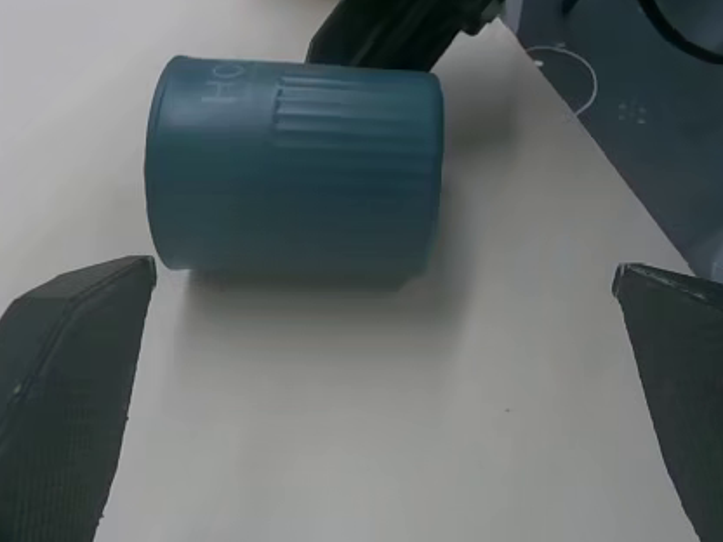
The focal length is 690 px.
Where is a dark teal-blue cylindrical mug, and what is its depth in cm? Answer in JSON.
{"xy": [289, 167], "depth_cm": 24.1}
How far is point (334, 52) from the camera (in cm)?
30.4
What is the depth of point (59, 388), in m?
0.068
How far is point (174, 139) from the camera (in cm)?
24.0
